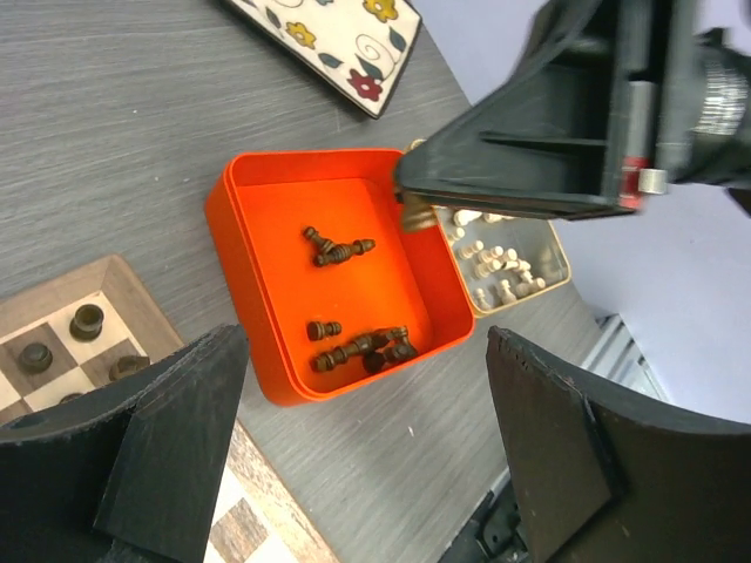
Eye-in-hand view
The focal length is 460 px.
How far is the dark pawn at column 35, row 358 from me, looking through this camera?
23.8cm
Measure the width of the dark pawn at column 35, row 358 from the image.
1.7cm
Compute the depth of the board at column 259, row 524 in camera coordinates.
28.8cm
how far away is the board at column 259, row 524 from the dark pawn at column 35, row 358
16.2cm
